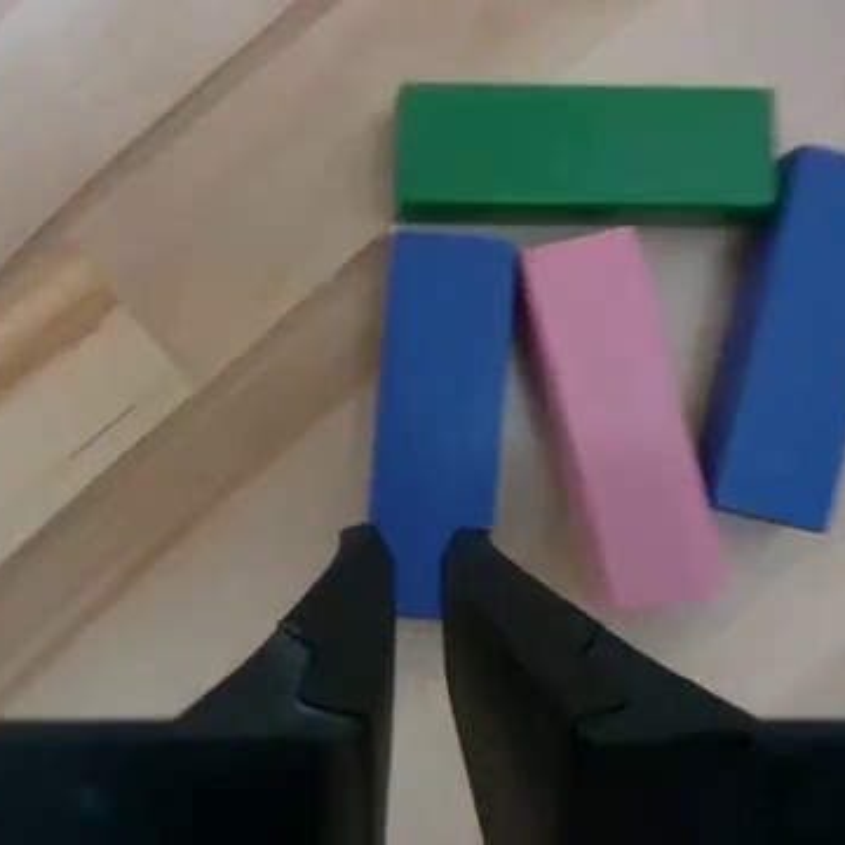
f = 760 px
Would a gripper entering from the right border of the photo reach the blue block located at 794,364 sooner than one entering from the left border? yes
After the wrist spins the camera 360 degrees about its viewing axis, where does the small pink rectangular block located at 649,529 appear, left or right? right
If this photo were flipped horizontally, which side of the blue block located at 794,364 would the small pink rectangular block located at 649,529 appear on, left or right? right
